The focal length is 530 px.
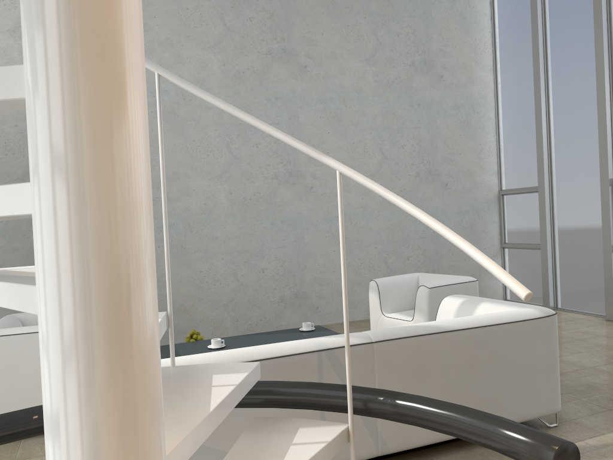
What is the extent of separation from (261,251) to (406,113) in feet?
8.99

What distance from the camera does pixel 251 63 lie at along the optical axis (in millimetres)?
6321

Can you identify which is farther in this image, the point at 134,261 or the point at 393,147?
the point at 393,147

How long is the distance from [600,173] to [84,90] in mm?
6481

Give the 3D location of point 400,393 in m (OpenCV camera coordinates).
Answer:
(0.32, 0.56, 1.82)

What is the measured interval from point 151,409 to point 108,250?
0.29 m

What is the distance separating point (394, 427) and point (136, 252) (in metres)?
2.20

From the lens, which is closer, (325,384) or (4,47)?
(325,384)

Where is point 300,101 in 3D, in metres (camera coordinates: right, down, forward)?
(-0.08, -1.59, 6.56)

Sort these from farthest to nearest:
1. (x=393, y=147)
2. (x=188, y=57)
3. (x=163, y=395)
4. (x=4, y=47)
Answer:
(x=393, y=147)
(x=188, y=57)
(x=4, y=47)
(x=163, y=395)

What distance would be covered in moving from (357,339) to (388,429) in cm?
50

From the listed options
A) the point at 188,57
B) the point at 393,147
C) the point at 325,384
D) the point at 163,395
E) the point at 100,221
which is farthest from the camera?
the point at 393,147

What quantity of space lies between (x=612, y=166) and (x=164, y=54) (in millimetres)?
5215

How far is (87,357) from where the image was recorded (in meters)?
0.85

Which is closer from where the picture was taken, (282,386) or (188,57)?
(282,386)

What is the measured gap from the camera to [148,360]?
91 cm

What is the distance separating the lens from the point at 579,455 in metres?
1.39

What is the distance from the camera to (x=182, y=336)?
600cm

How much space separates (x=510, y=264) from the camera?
25.1 feet

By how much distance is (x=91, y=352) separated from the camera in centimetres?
85

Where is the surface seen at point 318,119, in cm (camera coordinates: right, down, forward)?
(15, -138, 666)

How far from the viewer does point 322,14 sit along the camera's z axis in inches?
263

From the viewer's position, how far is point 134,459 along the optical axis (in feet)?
2.90
